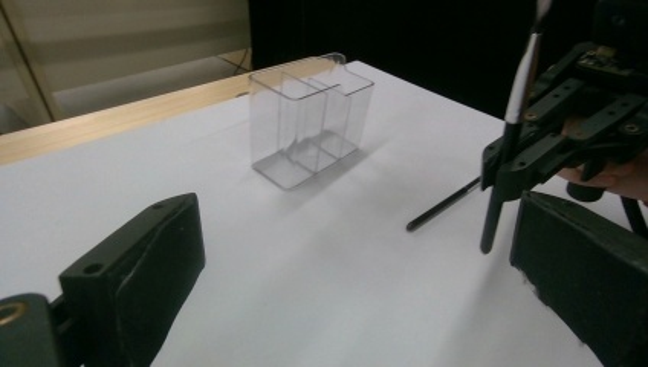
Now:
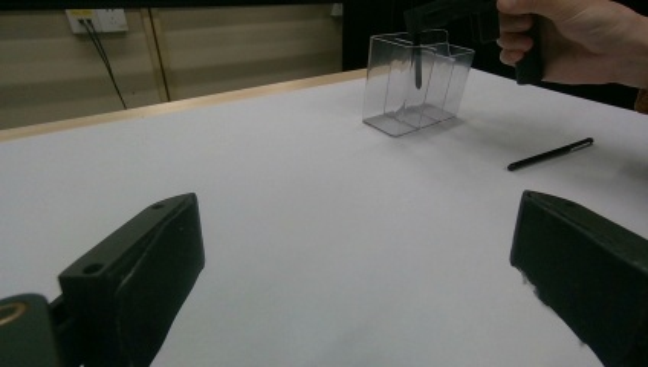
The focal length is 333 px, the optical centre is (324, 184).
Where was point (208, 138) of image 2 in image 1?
[39, 217]
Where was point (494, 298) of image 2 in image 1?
out of view
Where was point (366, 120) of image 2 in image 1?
[255, 164]
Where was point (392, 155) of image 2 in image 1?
[282, 221]
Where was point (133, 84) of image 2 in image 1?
out of view
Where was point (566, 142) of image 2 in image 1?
[464, 179]
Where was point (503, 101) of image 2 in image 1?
[407, 120]
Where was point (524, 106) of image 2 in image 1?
[428, 126]
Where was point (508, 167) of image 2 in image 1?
[407, 227]
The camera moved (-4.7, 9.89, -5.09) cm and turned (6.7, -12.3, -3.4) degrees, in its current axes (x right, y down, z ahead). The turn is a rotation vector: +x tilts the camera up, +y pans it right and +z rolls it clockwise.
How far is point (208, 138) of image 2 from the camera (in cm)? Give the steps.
Same point in image 1: (39, 217)
Lens distortion: small
With the camera's turn undone = (39, 217) rotated by (-6.7, 12.3, 3.4) degrees = (140, 237)
Disparity in y = 237 − 138 = 99 px
Pixels from centre = 237 − 184 = 53 px
Depth = (focal length × move down − pixels from centre × move ahead) ÷ disparity = (333 × 9.89 − 53 × (-5.09)) ÷ 99 = (3293.37 − (-269.77)) ÷ 99 = 3563.14 ÷ 99 = 36.0 cm
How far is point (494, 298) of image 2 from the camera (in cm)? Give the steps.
Same point in image 1: out of view, so can't triangulate
Depth by eye ≈ 20.2 cm
